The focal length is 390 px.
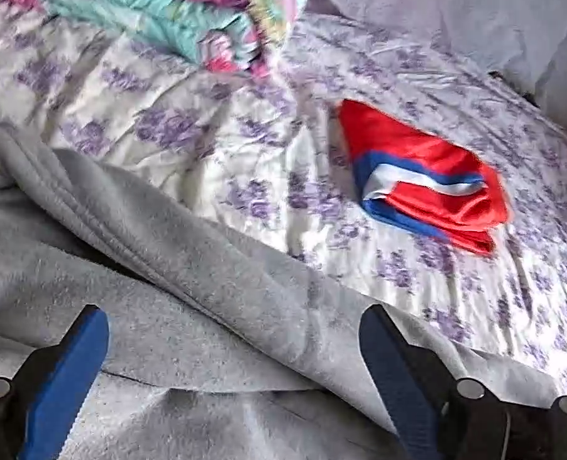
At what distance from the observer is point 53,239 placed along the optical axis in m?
0.194

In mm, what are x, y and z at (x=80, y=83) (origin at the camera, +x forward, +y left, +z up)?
(317, 194, 142)

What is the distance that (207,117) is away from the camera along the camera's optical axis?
36.1 centimetres

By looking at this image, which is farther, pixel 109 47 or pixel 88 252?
pixel 109 47

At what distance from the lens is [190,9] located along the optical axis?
0.408 meters

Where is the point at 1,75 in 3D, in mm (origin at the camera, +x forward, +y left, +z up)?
(283, 273, 152)

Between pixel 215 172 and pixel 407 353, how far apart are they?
0.820 feet

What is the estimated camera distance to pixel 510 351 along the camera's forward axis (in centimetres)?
35.0

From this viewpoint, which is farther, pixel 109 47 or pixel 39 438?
pixel 109 47

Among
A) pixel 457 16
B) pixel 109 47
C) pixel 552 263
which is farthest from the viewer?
pixel 457 16

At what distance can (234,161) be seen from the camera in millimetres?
331

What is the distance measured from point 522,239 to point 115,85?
2.003ft

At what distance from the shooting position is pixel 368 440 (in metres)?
0.197

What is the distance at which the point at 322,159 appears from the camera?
0.419m

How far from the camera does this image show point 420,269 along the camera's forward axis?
37.5 cm

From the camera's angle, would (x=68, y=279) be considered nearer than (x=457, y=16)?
Yes

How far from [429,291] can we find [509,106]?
63.7 centimetres

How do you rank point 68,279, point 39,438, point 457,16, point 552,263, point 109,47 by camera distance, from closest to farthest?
point 39,438
point 68,279
point 109,47
point 552,263
point 457,16

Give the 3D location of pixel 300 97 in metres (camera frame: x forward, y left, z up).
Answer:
(0.495, -0.025, 0.176)

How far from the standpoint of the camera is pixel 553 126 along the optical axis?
30.26 inches

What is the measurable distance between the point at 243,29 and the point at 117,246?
0.341 m

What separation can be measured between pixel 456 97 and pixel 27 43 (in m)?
0.762

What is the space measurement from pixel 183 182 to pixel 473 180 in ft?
1.222
